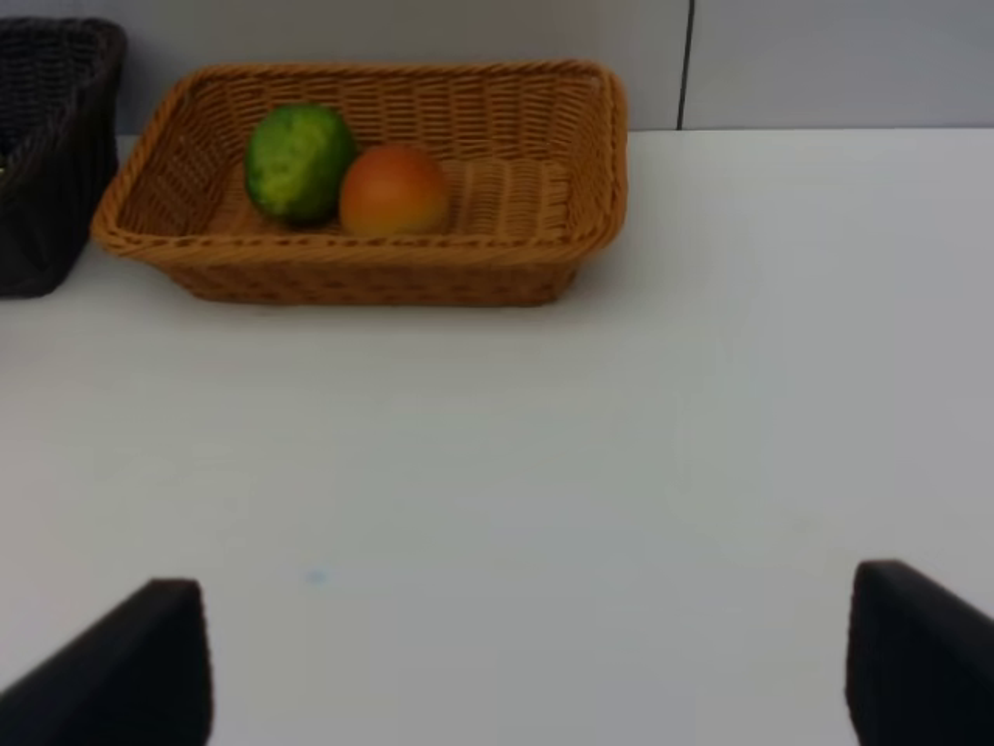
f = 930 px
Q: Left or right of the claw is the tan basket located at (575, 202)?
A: Going by the photo, right.
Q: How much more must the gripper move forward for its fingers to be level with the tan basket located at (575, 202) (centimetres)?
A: Something like 44.6 cm.
